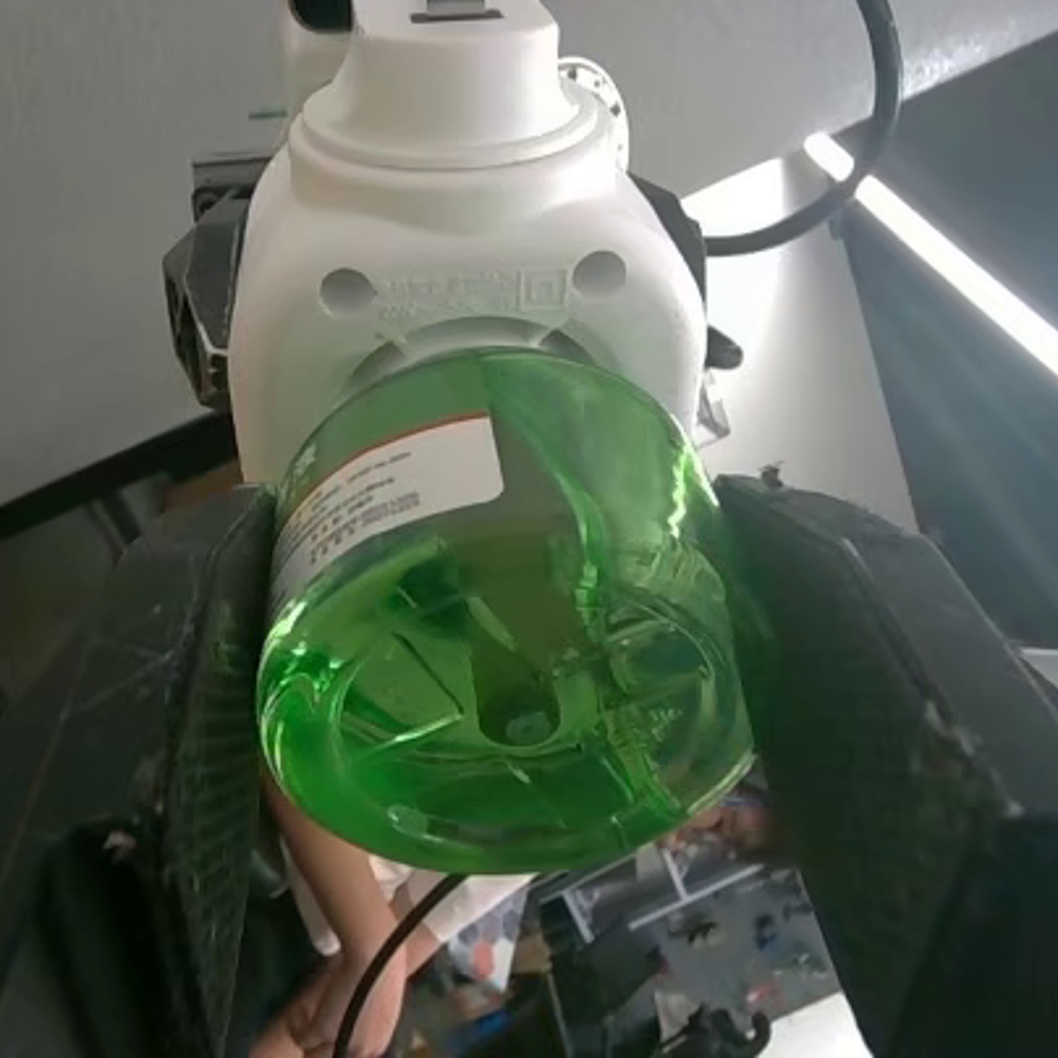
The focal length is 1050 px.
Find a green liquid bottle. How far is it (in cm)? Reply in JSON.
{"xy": [501, 692], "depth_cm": 8.5}
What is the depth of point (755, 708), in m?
0.086
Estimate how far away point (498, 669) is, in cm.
8.4
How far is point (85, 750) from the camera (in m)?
0.063
